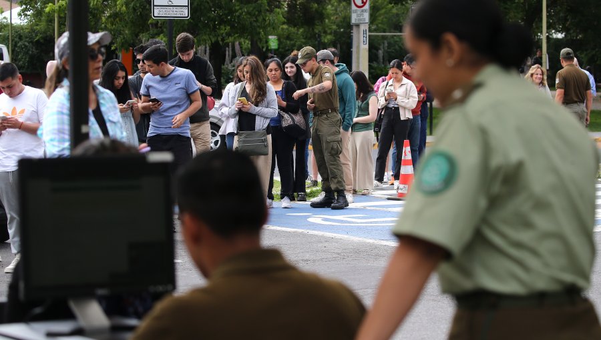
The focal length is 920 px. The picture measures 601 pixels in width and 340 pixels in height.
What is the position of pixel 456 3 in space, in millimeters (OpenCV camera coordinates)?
(360, -385, 2133)

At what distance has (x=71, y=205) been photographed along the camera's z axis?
2.47 metres

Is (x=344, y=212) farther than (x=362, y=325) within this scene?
Yes

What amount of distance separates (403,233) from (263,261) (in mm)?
367

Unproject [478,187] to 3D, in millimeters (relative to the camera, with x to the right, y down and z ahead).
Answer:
(401, 38, 2082)

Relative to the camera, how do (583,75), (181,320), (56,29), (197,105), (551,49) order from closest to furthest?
(181,320) < (197,105) < (583,75) < (56,29) < (551,49)

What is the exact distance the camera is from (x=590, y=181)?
90.2 inches

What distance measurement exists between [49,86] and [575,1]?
43.7 meters

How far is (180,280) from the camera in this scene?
7309 mm

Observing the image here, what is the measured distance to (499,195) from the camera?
83.6 inches

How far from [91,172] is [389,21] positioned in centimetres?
7356

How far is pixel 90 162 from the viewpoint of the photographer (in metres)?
2.46

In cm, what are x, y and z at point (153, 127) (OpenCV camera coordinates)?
(-151, -44, 953)

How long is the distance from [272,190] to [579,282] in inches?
440

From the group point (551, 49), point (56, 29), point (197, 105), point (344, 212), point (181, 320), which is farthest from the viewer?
point (551, 49)

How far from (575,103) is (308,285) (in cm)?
1421

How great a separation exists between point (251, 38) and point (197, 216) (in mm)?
28877

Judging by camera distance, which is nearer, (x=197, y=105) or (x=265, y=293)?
(x=265, y=293)

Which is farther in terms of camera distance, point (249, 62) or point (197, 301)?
point (249, 62)

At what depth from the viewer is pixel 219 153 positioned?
2283 millimetres

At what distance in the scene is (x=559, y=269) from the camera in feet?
7.15

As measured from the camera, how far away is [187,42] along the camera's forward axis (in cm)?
1064

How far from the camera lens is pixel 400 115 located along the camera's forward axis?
1346cm
